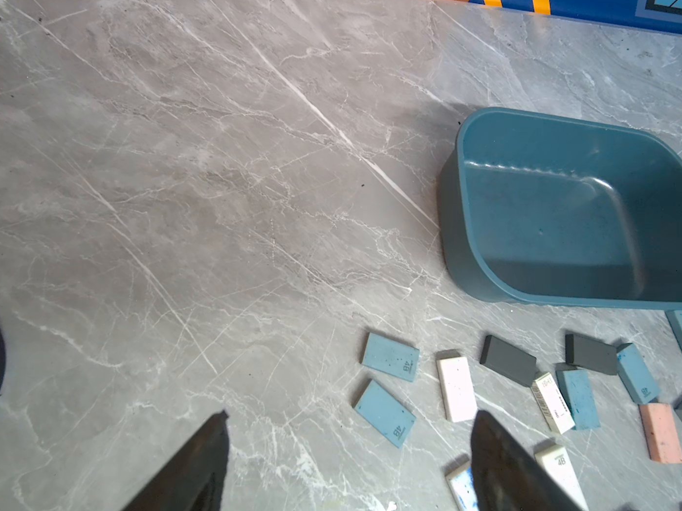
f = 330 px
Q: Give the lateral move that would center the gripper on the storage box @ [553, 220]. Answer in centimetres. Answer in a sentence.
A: To line the gripper up with the storage box @ [553, 220], it needs to move 21.0 centimetres right.
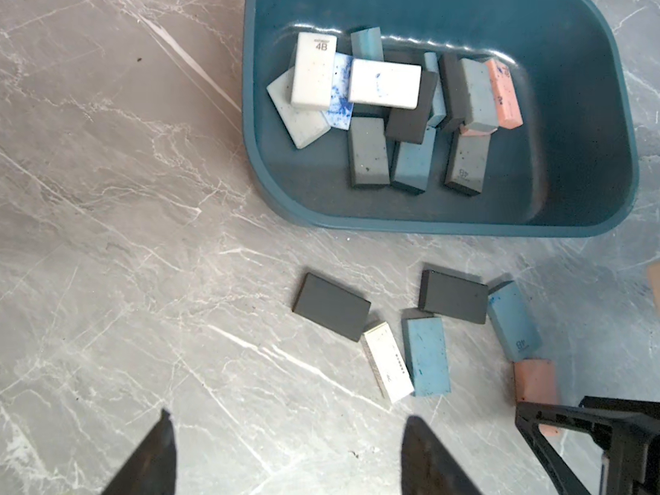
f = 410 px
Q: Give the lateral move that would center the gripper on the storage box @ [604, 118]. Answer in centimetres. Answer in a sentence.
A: To line the gripper up with the storage box @ [604, 118], it needs to move 20.6 centimetres right.
